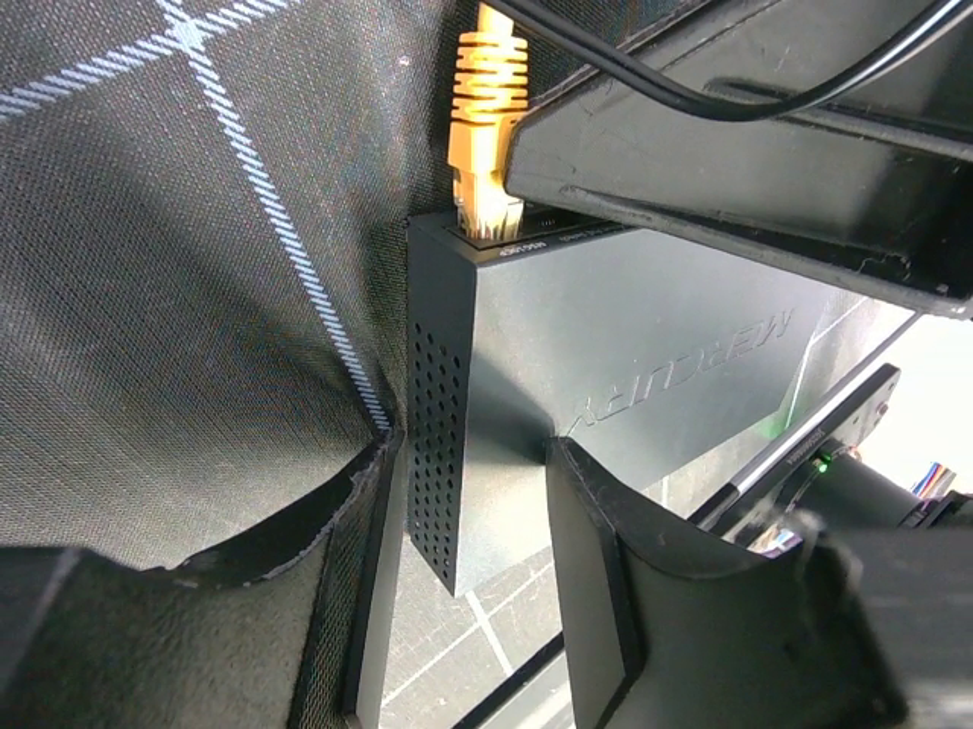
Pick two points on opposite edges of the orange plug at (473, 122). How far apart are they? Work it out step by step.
Actual span ~ 1.1 cm
Edge pixels: (450, 121), (513, 125)
Span in the image = sqrt((513 - 450)**2 + (125 - 121)**2) = 63 px
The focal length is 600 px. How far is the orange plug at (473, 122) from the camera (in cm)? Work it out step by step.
Depth = focal length * actual span / span in the image = 600 * 1.1 / 63 = 10.5 cm
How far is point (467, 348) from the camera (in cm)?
11.5
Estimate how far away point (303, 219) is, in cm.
10.7
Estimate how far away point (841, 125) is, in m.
0.089
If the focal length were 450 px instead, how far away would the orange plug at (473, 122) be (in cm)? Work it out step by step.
Depth = focal length * actual span / span in the image = 450 * 1.1 / 63 = 7.9 cm
